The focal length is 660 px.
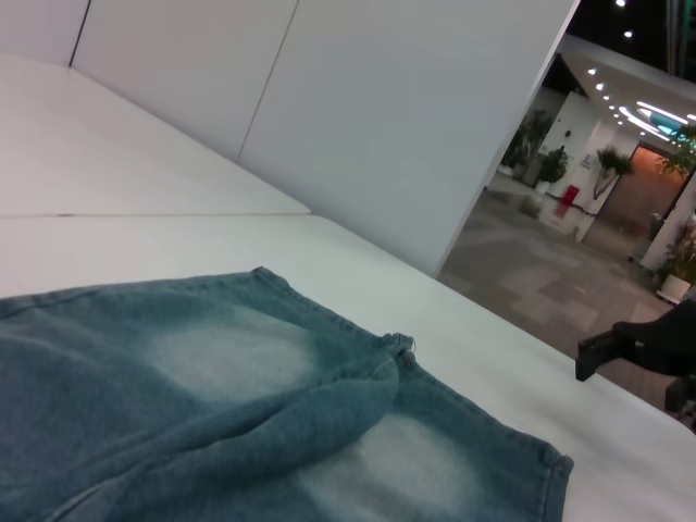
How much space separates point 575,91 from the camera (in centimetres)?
638.0

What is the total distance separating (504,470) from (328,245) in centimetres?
46.3

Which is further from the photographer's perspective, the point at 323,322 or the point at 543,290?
the point at 543,290

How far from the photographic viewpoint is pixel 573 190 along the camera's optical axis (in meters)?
6.523

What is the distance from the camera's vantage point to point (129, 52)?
1204 mm

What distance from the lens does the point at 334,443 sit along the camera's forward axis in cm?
37.5

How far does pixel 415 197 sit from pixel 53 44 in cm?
73.0

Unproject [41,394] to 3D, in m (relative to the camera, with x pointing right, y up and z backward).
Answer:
(-0.147, -0.064, -0.329)

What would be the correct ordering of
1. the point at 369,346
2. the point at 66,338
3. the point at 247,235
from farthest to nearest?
the point at 247,235
the point at 369,346
the point at 66,338

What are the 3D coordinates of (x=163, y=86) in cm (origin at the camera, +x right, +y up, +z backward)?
(-31.3, 31.5, -118.0)

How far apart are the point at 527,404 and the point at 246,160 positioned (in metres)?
0.669

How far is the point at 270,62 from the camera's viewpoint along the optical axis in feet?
3.546

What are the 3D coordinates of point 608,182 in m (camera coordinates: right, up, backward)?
(2.624, 0.808, -6.554)

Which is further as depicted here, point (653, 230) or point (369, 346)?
point (653, 230)

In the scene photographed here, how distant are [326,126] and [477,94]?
0.242 metres

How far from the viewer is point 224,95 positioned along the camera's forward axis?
1.126m

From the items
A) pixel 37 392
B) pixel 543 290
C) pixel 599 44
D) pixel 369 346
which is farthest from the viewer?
pixel 599 44

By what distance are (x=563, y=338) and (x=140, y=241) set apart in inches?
133.50

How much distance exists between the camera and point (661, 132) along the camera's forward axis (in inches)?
250.50

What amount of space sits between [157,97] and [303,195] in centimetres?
34.3

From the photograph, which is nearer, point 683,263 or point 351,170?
point 351,170

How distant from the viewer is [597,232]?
23.355 feet

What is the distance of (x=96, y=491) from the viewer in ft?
0.915
